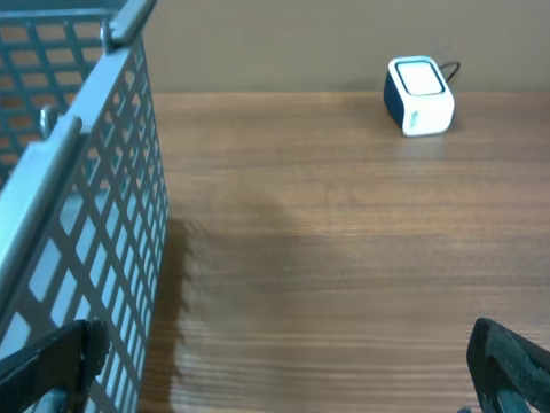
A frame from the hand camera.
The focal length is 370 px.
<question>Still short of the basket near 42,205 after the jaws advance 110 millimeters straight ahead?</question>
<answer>nope</answer>
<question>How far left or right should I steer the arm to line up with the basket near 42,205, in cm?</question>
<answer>left by 8.6 centimeters</answer>
